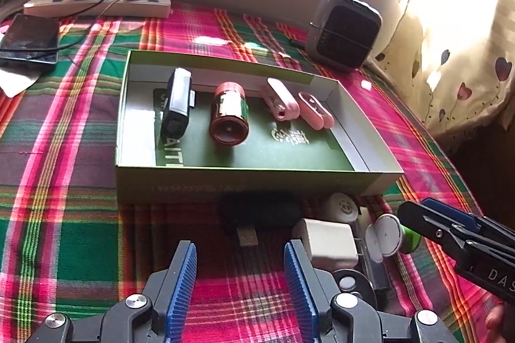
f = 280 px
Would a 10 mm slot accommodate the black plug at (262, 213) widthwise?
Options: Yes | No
No
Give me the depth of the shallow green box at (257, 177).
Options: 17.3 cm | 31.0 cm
17.3 cm
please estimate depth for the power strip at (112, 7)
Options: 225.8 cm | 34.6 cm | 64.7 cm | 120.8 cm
34.6 cm
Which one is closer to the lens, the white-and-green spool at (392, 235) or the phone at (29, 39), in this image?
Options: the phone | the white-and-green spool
the white-and-green spool
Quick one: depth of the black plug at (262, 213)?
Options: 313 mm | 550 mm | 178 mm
178 mm
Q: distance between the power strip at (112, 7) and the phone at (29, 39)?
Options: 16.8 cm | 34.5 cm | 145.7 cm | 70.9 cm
16.8 cm
